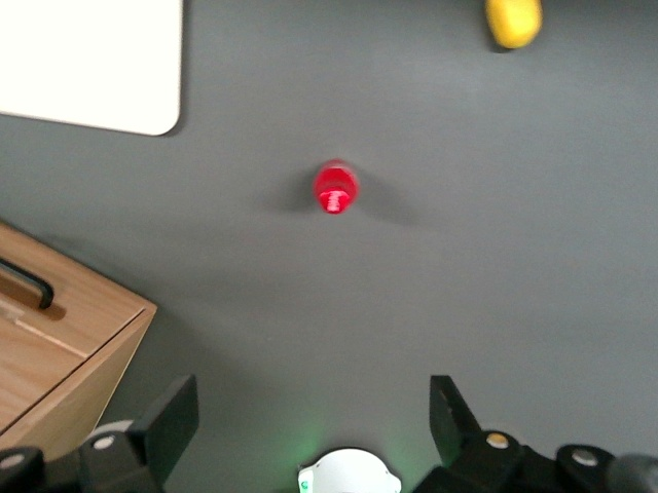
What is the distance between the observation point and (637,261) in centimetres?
61.0

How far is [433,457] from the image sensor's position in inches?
28.84

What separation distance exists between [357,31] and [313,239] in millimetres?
292

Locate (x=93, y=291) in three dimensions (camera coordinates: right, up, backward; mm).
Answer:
(-351, -65, -572)

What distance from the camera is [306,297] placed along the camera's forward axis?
0.63 metres

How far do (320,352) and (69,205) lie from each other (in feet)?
1.48

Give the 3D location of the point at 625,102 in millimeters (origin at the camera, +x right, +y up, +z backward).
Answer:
(401, 199, -539)

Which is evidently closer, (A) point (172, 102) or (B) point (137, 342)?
(A) point (172, 102)

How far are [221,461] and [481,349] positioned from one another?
52.0 centimetres

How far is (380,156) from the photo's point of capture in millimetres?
564

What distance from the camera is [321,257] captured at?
61.2cm

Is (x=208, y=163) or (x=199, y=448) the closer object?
(x=208, y=163)

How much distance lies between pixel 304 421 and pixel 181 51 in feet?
2.04

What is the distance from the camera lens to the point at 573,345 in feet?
2.15

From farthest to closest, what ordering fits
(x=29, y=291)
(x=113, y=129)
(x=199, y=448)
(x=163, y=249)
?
(x=199, y=448) > (x=163, y=249) > (x=113, y=129) > (x=29, y=291)

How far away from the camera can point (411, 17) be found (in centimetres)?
50.9

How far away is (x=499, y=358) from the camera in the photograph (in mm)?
665

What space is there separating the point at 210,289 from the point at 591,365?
0.65 m

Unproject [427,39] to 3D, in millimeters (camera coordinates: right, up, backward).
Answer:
(122, 273, -516)

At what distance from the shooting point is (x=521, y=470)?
8.8 cm

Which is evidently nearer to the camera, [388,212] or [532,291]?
[388,212]

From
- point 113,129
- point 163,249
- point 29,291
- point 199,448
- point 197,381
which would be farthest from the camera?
point 199,448

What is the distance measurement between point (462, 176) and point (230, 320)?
0.42m
